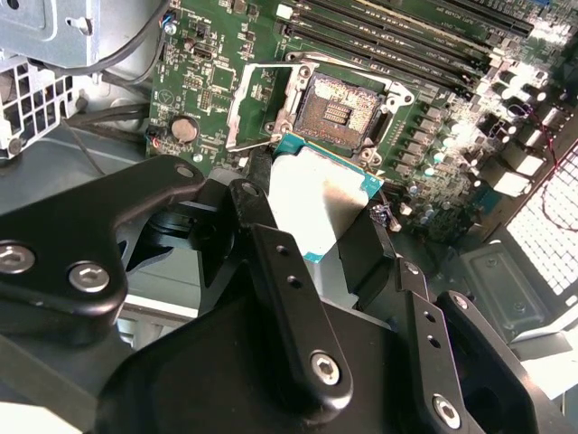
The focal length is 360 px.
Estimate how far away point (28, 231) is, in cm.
6.5
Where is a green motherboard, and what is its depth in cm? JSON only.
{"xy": [424, 90], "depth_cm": 27.0}
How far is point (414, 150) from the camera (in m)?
0.293
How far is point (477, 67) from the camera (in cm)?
25.6
